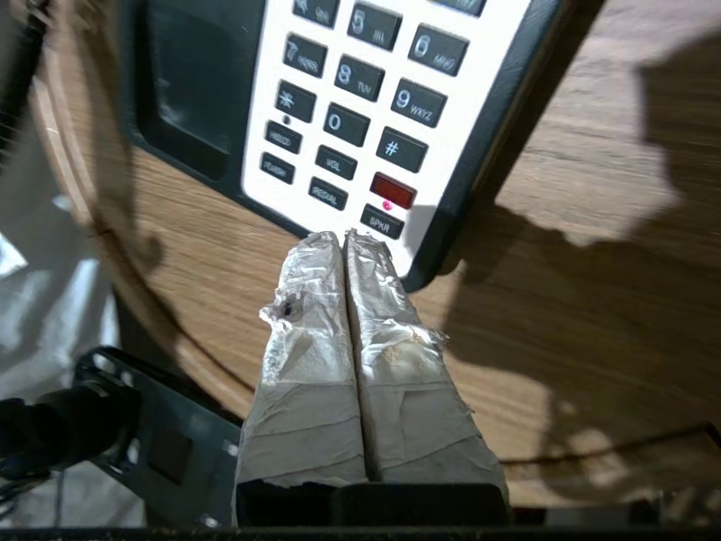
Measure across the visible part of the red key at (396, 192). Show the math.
Physical size ≈ 1.5 cm
Edge pixels: (372, 180), (414, 201)
Size in pixels = √((414 − 372)² + (201 − 180)²) = 47 px
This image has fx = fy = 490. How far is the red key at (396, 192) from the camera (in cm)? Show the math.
Depth = focal length × physical size ÷ size in pixels = 490 × 1.5 ÷ 47 = 15.6 cm
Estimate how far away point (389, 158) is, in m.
0.152
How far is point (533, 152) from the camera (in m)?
0.162
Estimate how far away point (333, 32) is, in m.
0.142
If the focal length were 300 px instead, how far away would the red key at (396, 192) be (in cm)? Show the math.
Depth = focal length × physical size ÷ size in pixels = 300 × 1.5 ÷ 47 = 9.6 cm
